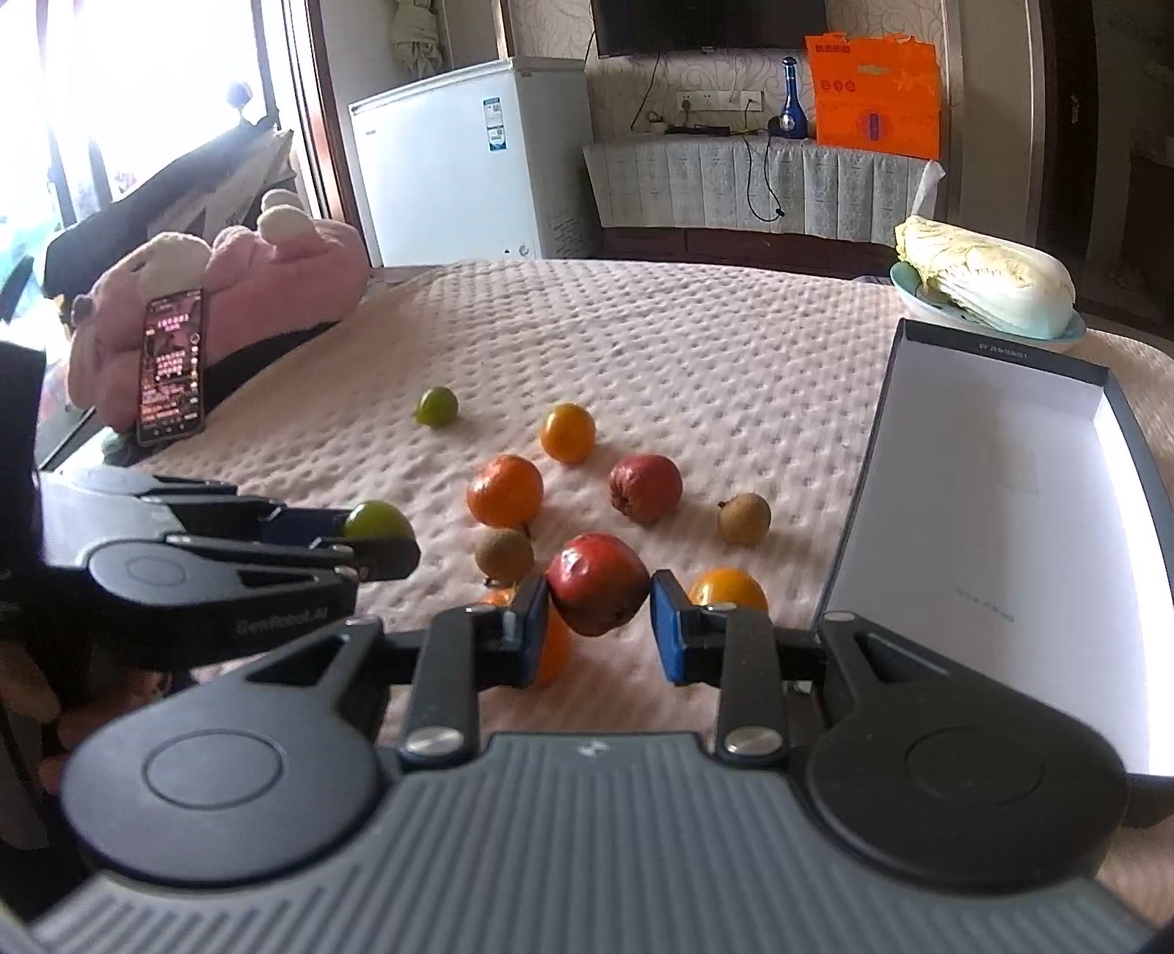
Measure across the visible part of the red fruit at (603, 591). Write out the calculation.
Real size ≈ 2.7 cm
Edge pixels: (576, 537), (621, 627)
Size in the image = √((621 - 576)² + (627 - 537)²) = 101 px
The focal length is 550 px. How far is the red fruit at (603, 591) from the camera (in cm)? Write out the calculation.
Distance = focal length · real size / size in the image = 550 · 2.7 / 101 = 14.7 cm
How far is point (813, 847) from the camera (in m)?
0.04
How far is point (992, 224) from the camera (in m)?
1.54
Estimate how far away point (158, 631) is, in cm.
9.8
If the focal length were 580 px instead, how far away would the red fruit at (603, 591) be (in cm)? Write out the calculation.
Distance = focal length · real size / size in the image = 580 · 2.7 / 101 = 15.5 cm
